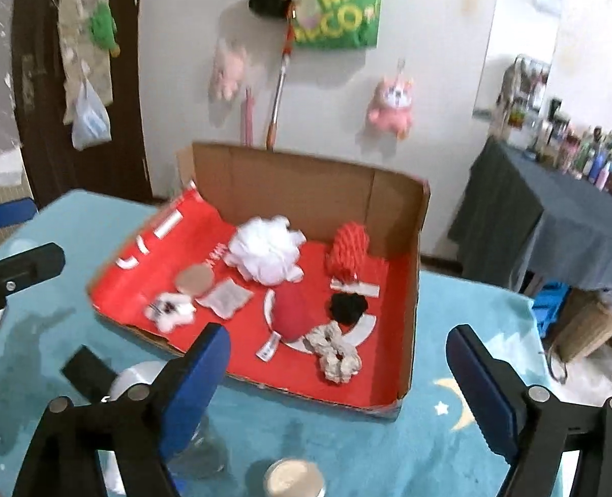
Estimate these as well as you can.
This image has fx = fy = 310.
* **point column 227, row 140 camera range:** 59.5 in
* **point column 524, row 269 vs point column 420, row 5 farther:** point column 420, row 5
* **camera depth of point column 124, row 118:** 56.9 in
* **range to point column 506, row 121:** 39.5 in
* **point column 528, row 302 depth (from camera):** 14.8 in
